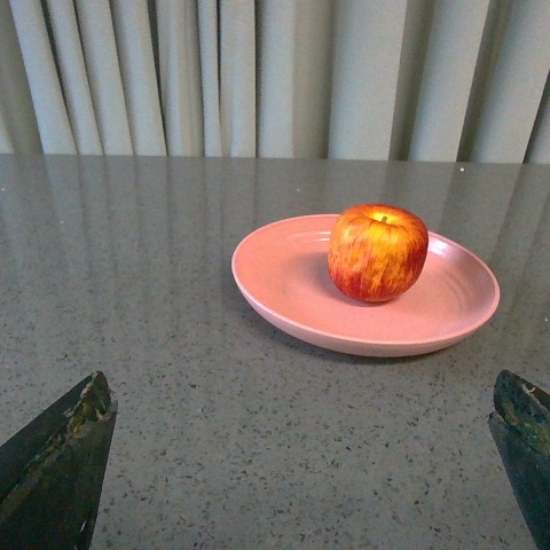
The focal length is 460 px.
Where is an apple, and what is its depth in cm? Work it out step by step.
Pixel: (379, 241)
Endpoints: (369, 302), (385, 205)
Apparent span = √((385 − 369)² + (302 − 205)²) = 98 px
Real span ≈ 7.0 cm
Distance = focal length × real span / apparent span = 460 × 7.0 / 98 = 32.9 cm
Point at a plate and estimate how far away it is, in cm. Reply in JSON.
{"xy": [280, 262], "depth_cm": 38.4}
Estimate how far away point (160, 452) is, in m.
0.23
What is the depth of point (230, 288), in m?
0.37
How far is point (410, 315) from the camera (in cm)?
32.7
